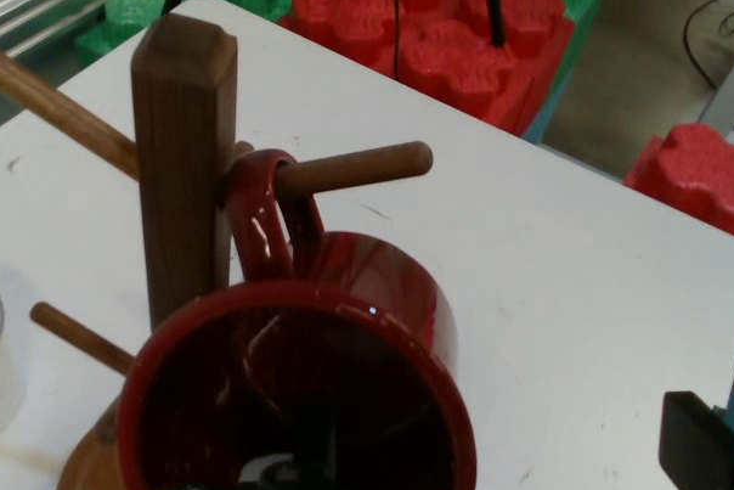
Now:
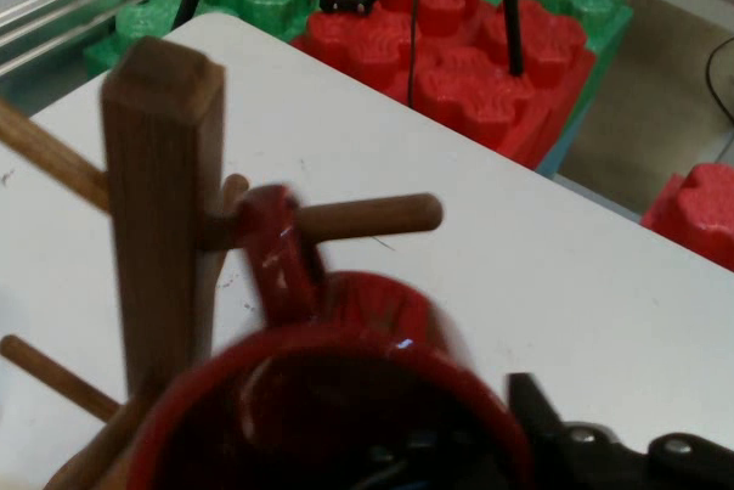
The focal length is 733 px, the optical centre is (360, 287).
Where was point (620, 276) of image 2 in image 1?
[605, 234]
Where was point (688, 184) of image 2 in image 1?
[667, 144]
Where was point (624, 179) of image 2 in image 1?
[608, 146]
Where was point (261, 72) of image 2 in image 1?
[250, 52]
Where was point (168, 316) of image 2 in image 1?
[192, 270]
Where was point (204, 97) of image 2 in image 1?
[222, 65]
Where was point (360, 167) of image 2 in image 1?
[351, 140]
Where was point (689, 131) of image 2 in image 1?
[671, 96]
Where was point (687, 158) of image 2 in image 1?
[666, 121]
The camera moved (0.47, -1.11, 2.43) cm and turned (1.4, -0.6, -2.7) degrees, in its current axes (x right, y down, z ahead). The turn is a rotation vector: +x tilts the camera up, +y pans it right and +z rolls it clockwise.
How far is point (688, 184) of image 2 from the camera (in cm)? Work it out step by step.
Same point in image 1: (667, 144)
Lens distortion: small
Corrected for the turn = (667, 144) rotated by (-1.4, 0.6, 2.7) degrees = (681, 177)
Shift in x = 681 - 688 = -7 px, too small to triangulate
Depth: about 75.7 cm
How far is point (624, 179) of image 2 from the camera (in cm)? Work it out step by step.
Same point in image 1: (608, 146)
Lens distortion: small
Corrected for the turn = (608, 146) rotated by (-1.4, 0.6, 2.7) degrees = (621, 176)
Shift in x = 621 - 624 = -3 px, too small to triangulate
Depth: about 159.7 cm
